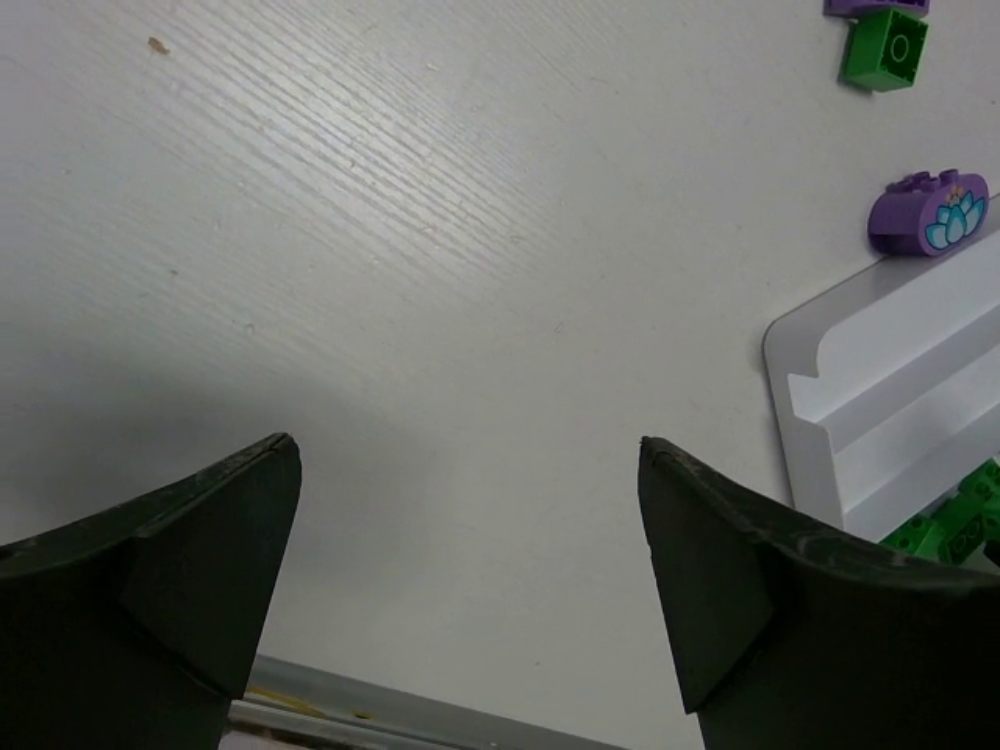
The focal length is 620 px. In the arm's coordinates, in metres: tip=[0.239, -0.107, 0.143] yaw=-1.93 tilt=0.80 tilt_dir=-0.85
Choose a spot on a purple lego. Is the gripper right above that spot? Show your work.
Purple lego: at (925, 214)
Where the gripper would land: (344, 363)
Gap right in the image ≈ 0.325 m
Gap up in the image ≈ 0.071 m
Image right, in the arm's axes = (cos(yaw), sin(yaw)) = (cos(-1.93), sin(-1.93)) = (-0.352, -0.936)
Image up, in the arm's axes = (-sin(yaw), cos(yaw)) = (0.936, -0.352)
Move = gap right * image right + gap up * image up = 0.325 * (-0.352, -0.936) + 0.071 * (0.936, -0.352) = (-0.048, -0.329) m
Target = tip + move = (0.239, -0.107) + (-0.048, -0.329) = (0.191, -0.436) m
Length of the move = sqrt((-0.048)^2 + (-0.329)^2) = 0.332 m
Lined up (within 0.02 m)? 0.332 >= 0.02, so no
